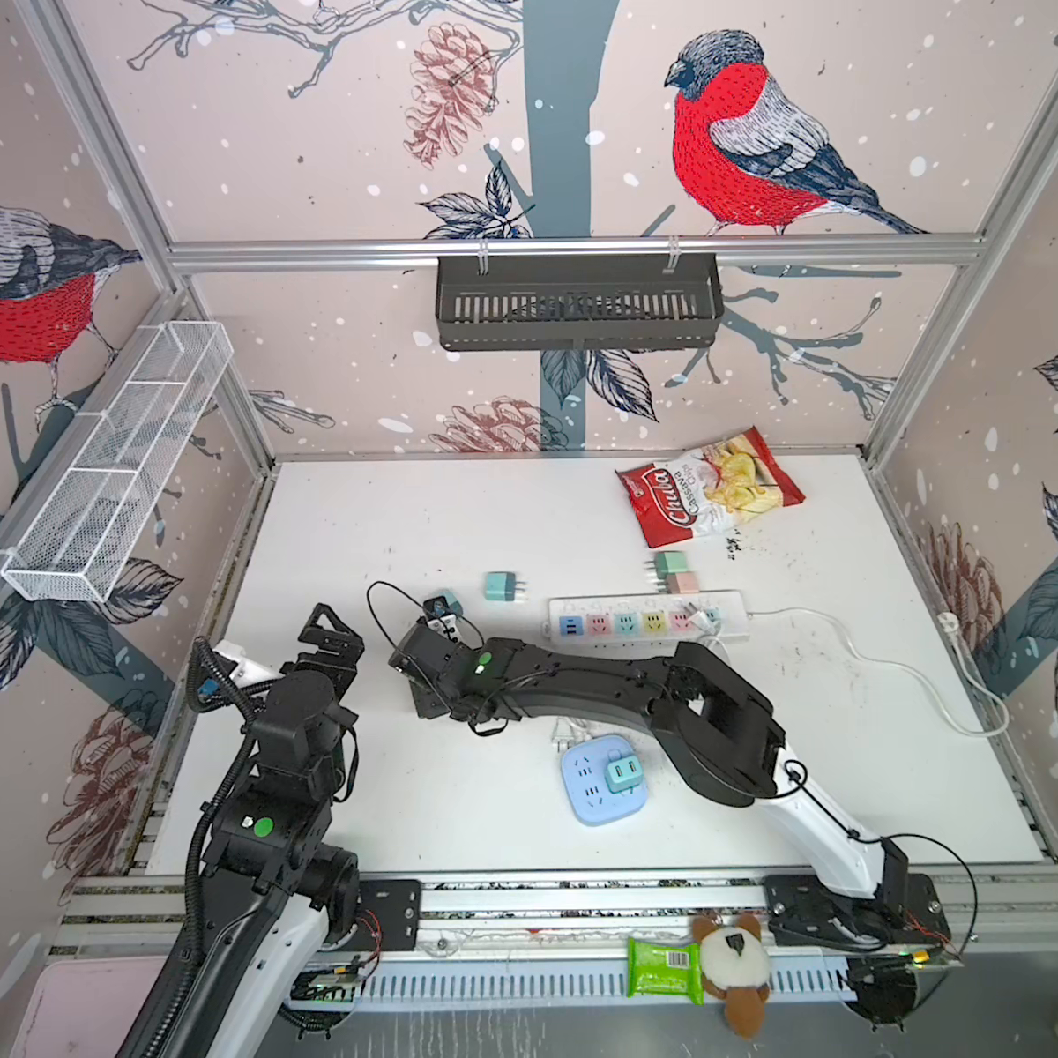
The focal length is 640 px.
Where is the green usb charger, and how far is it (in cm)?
(666, 562), 104.7 cm
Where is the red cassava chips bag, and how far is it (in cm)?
(702, 492), 111.5 cm
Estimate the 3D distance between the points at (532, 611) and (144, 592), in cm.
57.0
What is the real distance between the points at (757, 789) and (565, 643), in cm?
43.3
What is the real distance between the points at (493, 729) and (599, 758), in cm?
15.8
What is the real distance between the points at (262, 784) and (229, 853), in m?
0.062
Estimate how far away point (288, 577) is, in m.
1.065
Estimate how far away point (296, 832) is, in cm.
53.8
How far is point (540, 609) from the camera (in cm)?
102.5
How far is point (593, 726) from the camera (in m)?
0.613
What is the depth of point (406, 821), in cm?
81.3
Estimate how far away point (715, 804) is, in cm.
57.0
